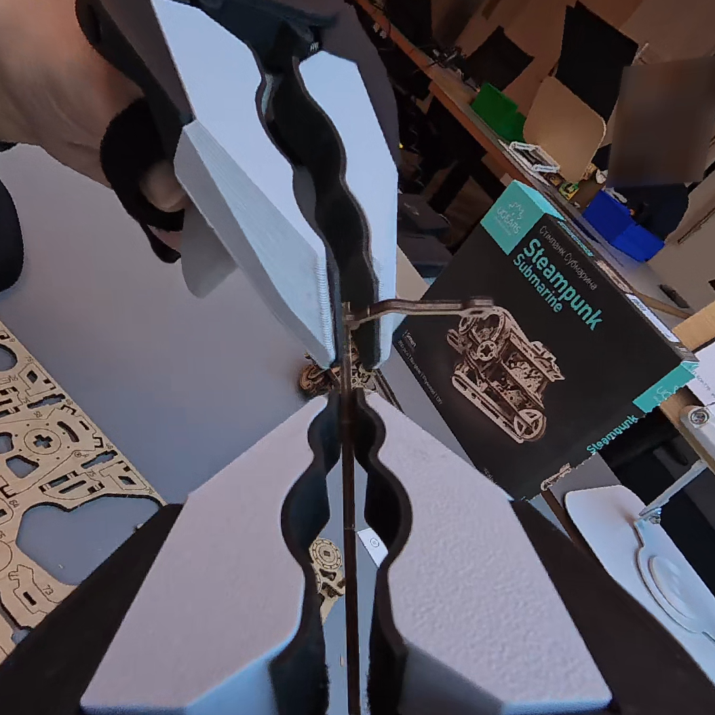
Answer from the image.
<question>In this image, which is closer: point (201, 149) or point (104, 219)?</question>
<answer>point (201, 149)</answer>
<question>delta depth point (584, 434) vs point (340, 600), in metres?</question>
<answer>approx. 0.104 m</answer>
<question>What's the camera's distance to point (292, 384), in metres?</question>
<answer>approx. 0.397 m</answer>
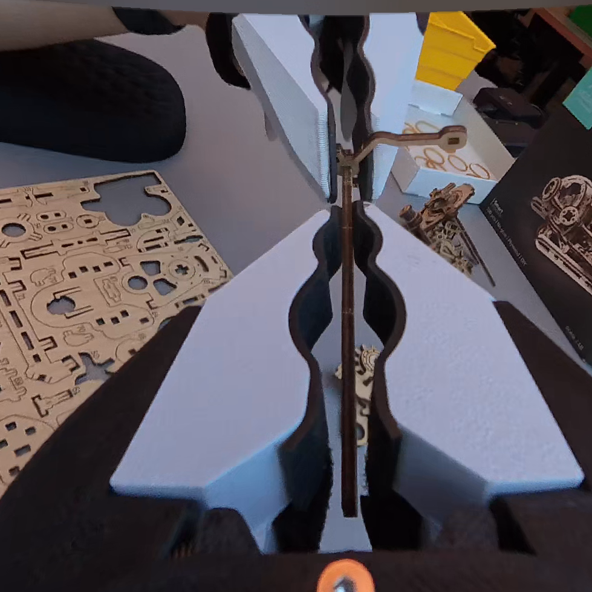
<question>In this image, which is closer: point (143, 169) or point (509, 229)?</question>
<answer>point (143, 169)</answer>
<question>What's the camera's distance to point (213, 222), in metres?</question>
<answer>approx. 0.339 m</answer>
